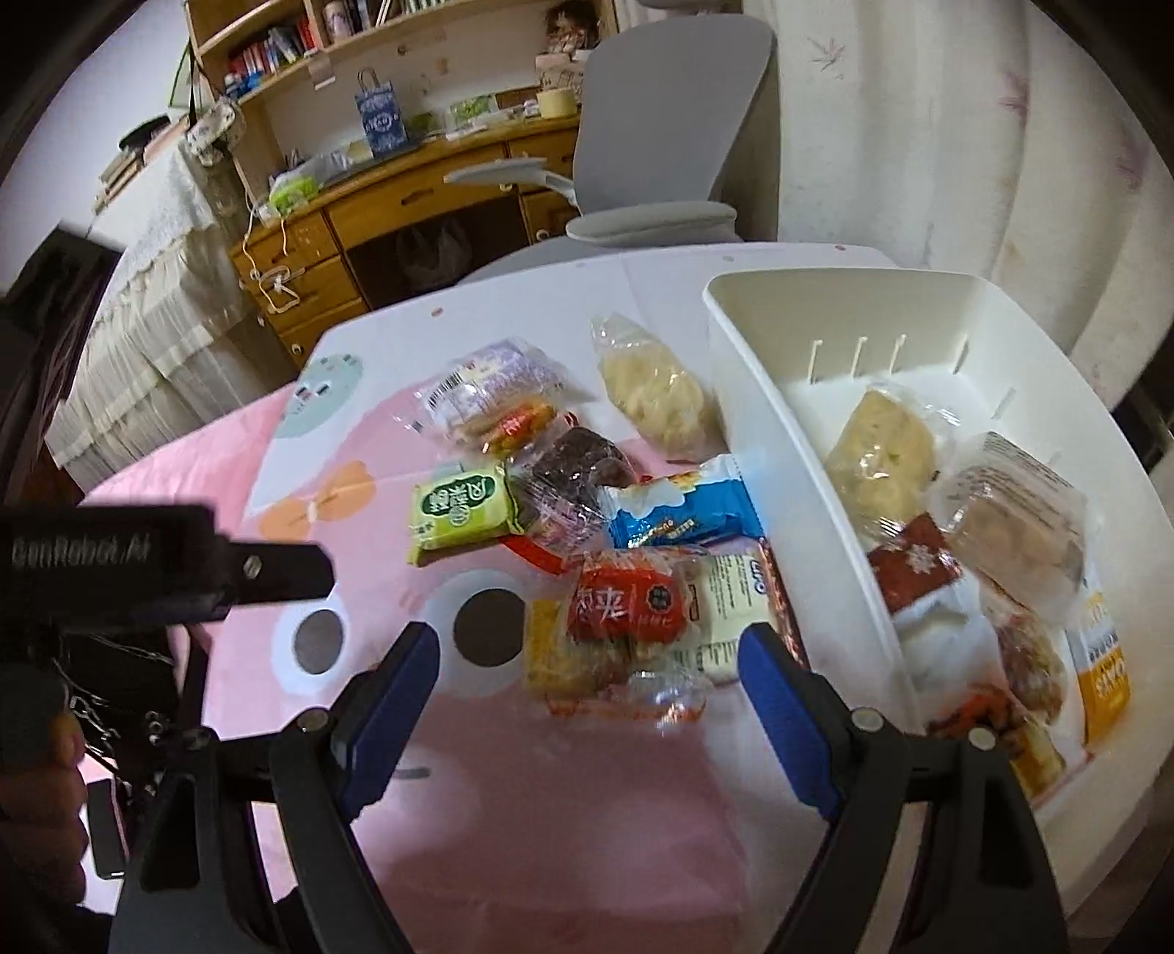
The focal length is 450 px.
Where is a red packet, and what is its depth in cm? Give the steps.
Pixel: (631, 602)
Edge pixels: (573, 594), (684, 600)
Size in the image = sqrt((684 - 573)**2 + (600 - 594)**2) = 111 px
Physical size ~ 4.5 cm
Depth = focal length * physical size / size in the image = 450 * 4.5 / 111 = 18.2 cm
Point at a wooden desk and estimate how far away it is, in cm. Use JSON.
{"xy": [411, 198], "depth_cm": 87.1}
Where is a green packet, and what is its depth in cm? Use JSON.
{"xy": [458, 506], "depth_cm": 23.7}
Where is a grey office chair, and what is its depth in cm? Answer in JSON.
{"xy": [660, 147], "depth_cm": 56.2}
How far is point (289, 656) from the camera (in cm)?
21.9
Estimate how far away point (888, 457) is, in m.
0.198
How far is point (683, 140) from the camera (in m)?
0.520
